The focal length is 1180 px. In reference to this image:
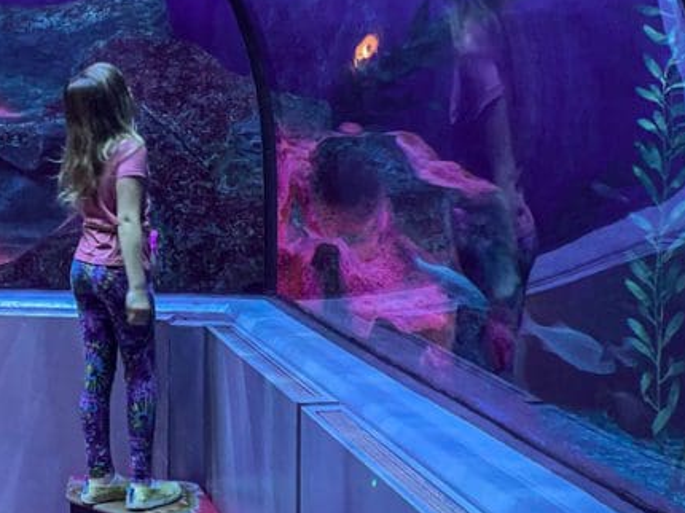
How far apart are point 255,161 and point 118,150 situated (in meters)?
1.91

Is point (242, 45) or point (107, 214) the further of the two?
point (242, 45)

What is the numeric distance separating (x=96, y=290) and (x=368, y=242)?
1.11 meters

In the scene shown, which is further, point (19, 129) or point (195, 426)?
point (19, 129)

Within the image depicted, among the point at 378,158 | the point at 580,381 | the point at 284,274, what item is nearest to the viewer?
the point at 580,381

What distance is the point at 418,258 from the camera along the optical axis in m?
4.17

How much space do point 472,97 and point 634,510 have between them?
145cm

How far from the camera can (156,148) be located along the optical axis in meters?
6.53

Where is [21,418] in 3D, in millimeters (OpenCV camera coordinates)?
(-1475, 746, 5349)

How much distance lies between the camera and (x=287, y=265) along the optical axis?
6.02m

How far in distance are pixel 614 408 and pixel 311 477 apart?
95 cm

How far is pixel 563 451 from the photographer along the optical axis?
3010mm

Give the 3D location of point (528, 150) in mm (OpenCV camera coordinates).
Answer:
(499, -291, 3269)

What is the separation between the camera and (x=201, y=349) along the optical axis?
515 cm

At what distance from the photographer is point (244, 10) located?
605 centimetres

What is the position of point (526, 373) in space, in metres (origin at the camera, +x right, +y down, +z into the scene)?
(0.48, 0.31, 3.26)

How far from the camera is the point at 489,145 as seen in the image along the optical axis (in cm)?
352

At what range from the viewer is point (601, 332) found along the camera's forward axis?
9.55 ft

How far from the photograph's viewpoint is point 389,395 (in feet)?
12.0

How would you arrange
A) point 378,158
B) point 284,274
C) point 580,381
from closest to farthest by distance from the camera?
point 580,381 < point 378,158 < point 284,274

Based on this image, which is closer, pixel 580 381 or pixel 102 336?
pixel 580 381

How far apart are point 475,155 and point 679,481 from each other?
1359 millimetres

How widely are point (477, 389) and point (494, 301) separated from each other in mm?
271
